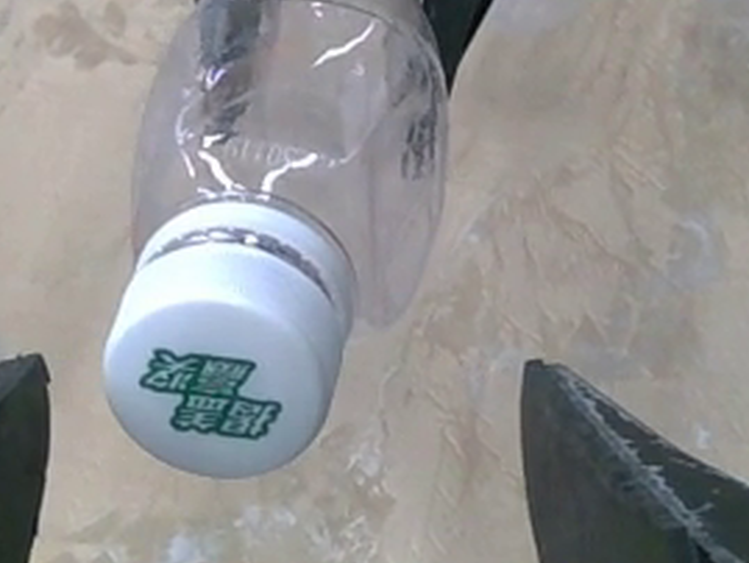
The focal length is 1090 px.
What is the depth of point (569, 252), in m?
0.414
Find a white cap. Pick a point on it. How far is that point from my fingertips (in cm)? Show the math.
Where the fingertips would meet: at (280, 392), depth ≈ 14.8 cm
White cap: at (226, 341), depth ≈ 13.3 cm
Ahead = object depth − fingertip depth = 13.3 − 14.8 = -1.5 cm
Right of the fingertips ≈ -0.6 cm
Down from the fingertips ≈ -0.9 cm
Total distance = √(ahead² + right² + down²) = √((-1.5)² + (-0.6)² + (-0.9)²) = 1.8 cm
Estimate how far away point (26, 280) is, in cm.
46.6
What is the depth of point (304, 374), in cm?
13.5
